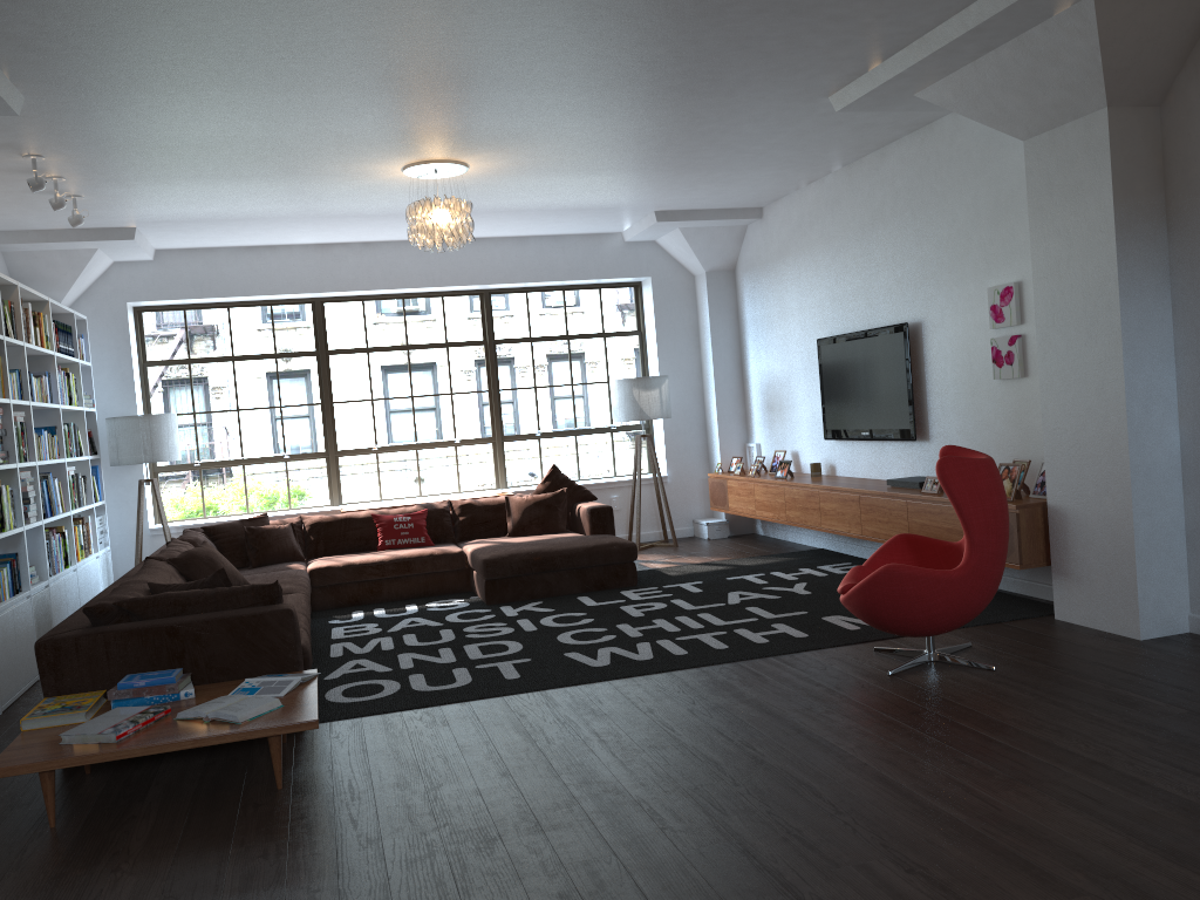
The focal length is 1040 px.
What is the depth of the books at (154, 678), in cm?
431.8
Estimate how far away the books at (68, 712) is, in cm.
417.8
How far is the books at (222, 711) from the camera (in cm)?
401.0
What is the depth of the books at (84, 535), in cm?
799.9
